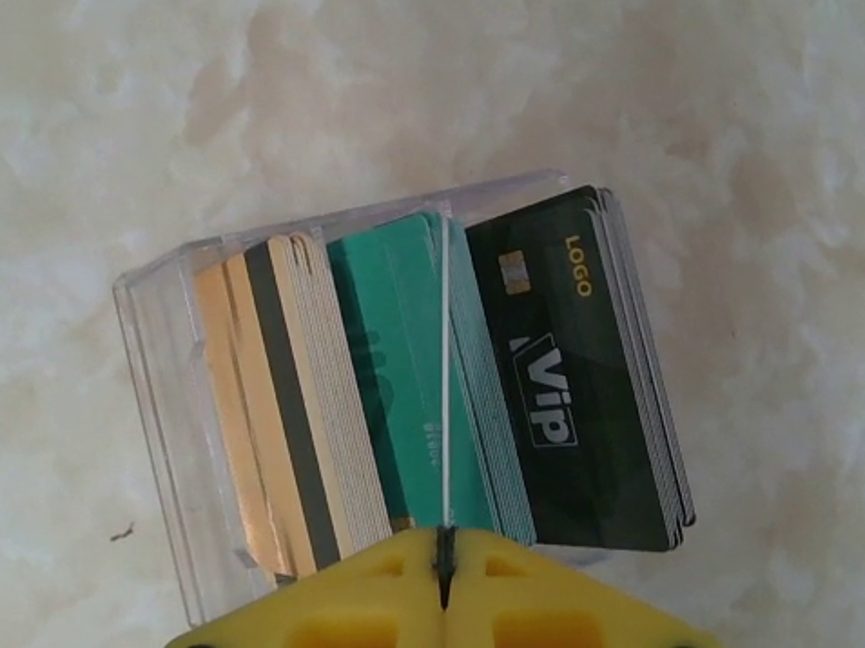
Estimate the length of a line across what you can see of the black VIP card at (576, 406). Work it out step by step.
Actual size ≈ 8.9 cm
Opposite edges: (529, 208), (610, 547)
Size in pixels = √((610 − 529)² + (547 − 208)²) = 349 px
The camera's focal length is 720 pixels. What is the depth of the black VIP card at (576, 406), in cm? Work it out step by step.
Distance from the camera = focal length × actual size ÷ size in pixels = 720 × 8.9 ÷ 349 = 18.4 cm
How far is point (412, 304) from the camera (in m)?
0.177
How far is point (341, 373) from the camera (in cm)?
17.1
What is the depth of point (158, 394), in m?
0.206
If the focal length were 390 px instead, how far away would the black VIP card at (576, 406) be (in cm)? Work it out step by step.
Distance from the camera = focal length × actual size ÷ size in pixels = 390 × 8.9 ÷ 349 = 9.9 cm
